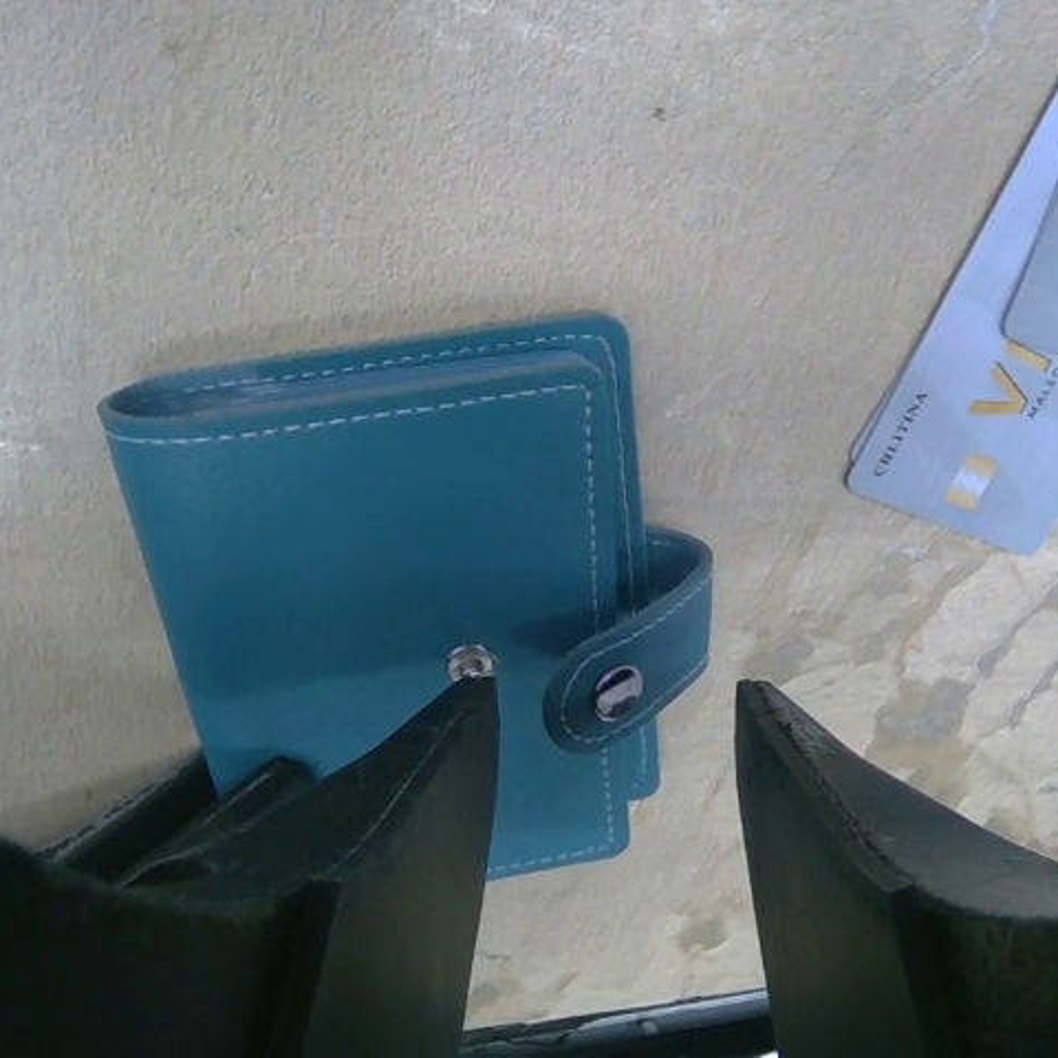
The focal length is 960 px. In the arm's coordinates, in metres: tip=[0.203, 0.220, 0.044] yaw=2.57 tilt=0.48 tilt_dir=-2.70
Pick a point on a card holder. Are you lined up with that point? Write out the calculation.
Card holder: at (395, 534)
Where the gripper would land: (609, 693)
Error right in the image ≈ -0.030 m
Error up in the image ≈ 0.026 m
Image right, in the arm's axes = (cos(yaw), sin(yaw)) = (cos(2.57), sin(2.57)) = (-0.841, 0.541)
Image up, in the arm's axes = (-sin(yaw), cos(yaw)) = (-0.541, -0.841)
Move = error right × image right + error up × image up = -0.030 × (-0.841, 0.541) + 0.026 × (-0.541, -0.841) = (0.011, -0.038) m
Goal = tip + move = (0.203, 0.220) + (0.011, -0.038) = (0.214, 0.182) m
Distance to move = √(0.011² + (-0.038)²) = 0.040 m
Lined up (within 0.02 m)? 0.040 ≥ 0.02, so no
